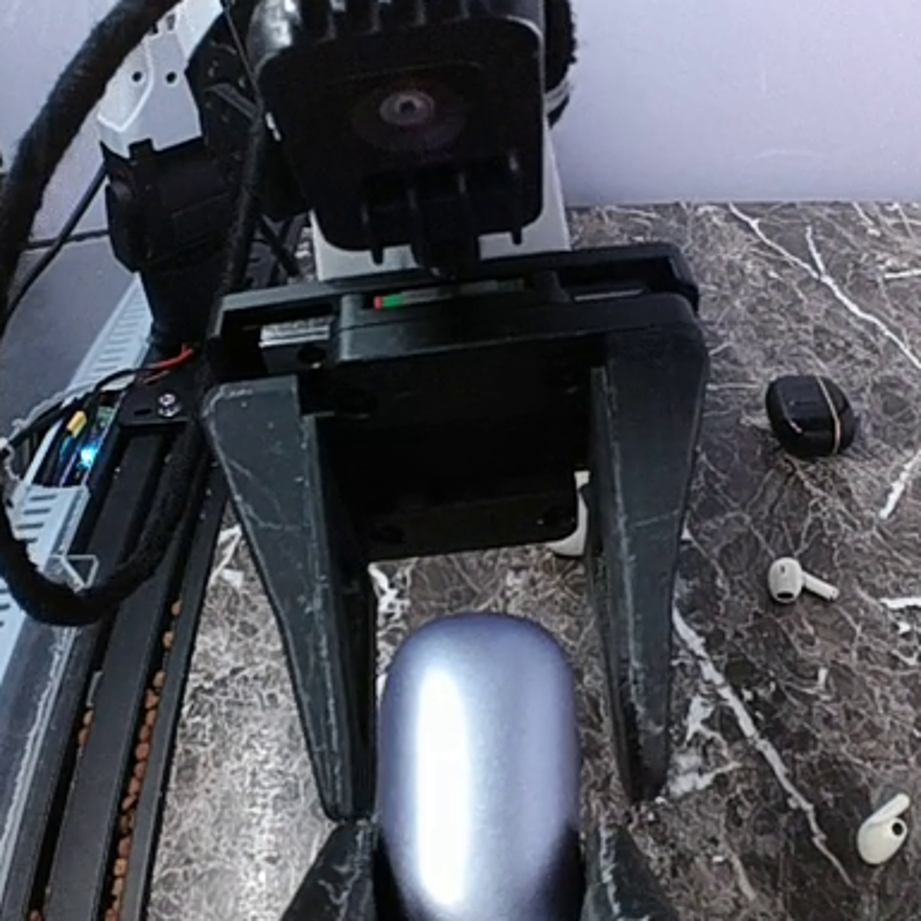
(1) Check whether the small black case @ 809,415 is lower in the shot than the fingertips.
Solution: No.
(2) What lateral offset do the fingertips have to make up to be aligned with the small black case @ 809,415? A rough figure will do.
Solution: Best guess: 17 cm to the right.
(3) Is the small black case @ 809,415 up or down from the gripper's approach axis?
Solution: You'd move down.
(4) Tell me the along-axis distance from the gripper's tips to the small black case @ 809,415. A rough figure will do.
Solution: Around 30 cm forward.
